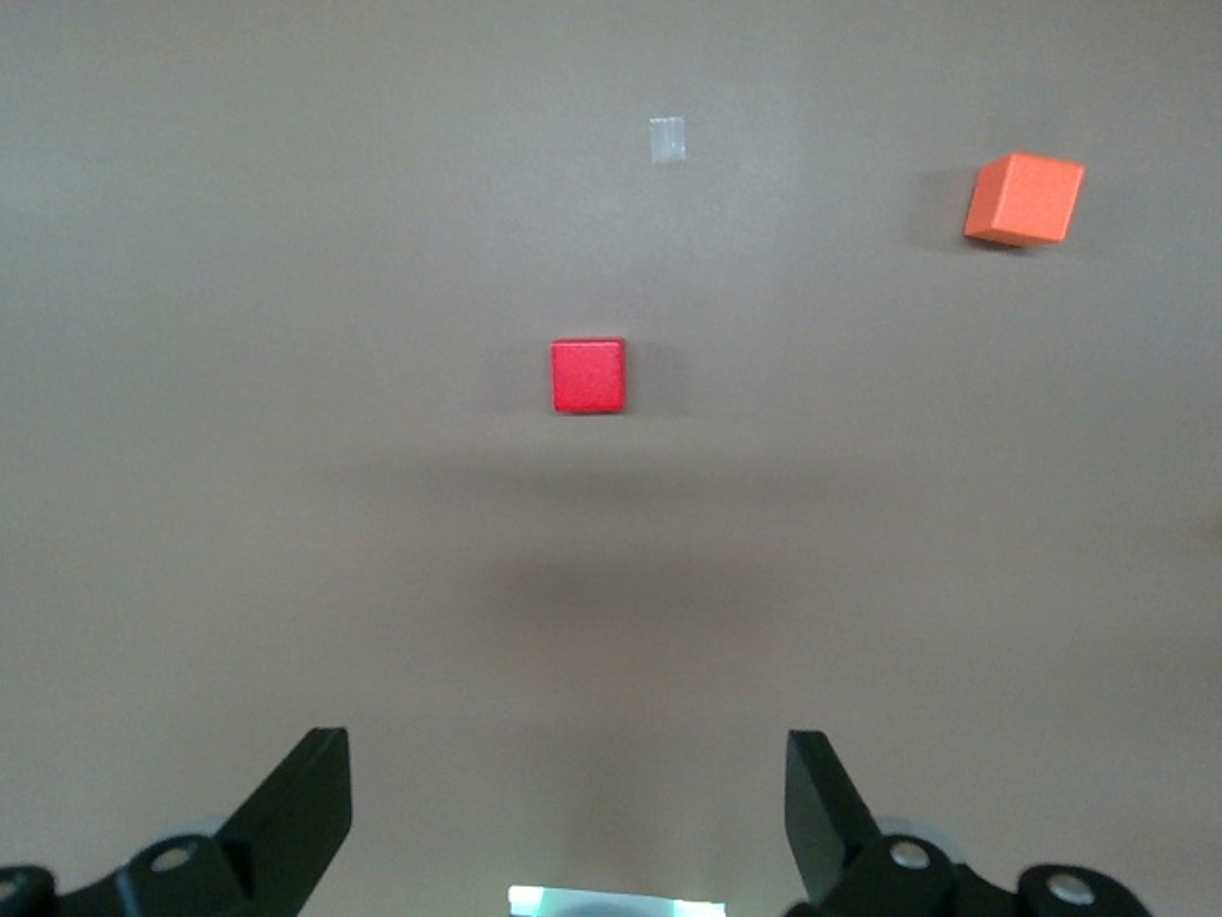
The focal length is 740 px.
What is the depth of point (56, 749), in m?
0.662
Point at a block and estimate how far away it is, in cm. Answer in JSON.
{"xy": [1024, 199], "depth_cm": 47.7}
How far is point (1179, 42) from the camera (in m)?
0.497
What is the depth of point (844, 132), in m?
0.519
